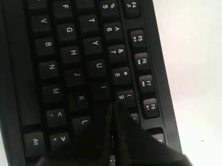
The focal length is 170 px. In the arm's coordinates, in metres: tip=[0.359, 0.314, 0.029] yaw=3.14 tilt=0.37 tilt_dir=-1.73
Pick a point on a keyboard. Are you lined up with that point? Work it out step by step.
Keyboard: at (69, 51)
Where the gripper would land: (110, 117)
Offset right in the picture ~ -0.034 m
Offset up in the picture ~ 0.053 m
Picture right, in the arm's axes = (cos(yaw), sin(yaw)) = (cos(3.14), sin(3.14)) = (-1.000, 0.002)
Picture up, in the arm's axes = (-sin(yaw), cos(yaw)) = (-0.002, -1.000)
Move = offset right * picture right + offset up * picture up = -0.034 * (-1.000, 0.002) + 0.053 * (-0.002, -1.000) = (0.034, -0.053) m
Goal = tip + move = (0.359, 0.314) + (0.034, -0.053) = (0.393, 0.261) m
Length of the move = sqrt(0.034**2 + (-0.053)**2) = 0.063 m
Lined up (within 0.02 m)? 0.063 >= 0.02, so no
